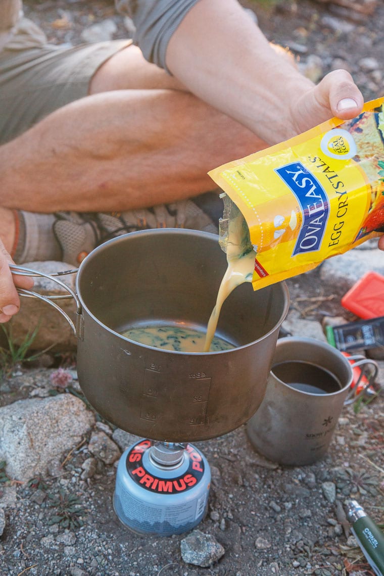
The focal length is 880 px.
Looking at the titanium mug, how wide is it? Roughly is fine. Reply in plain English.
roughly 0.07 meters
closer one? the titanium mug / the hiking shoe at (121,223)
Reply in plain English.
Should be the titanium mug.
The titanium mug — how long is it? Roughly is fine. Reply in plain English.
Roughly 0.11 meters.
I want to know how far the sock is from the camera. Roughly is fine. Reply in plain English.
Maybe 0.90 meters.
How far from the hiking shoe at (121,223) is the sock at (35,238)? Roughly is fine. Reply in plain English.
That's roughly 0.09 meters.
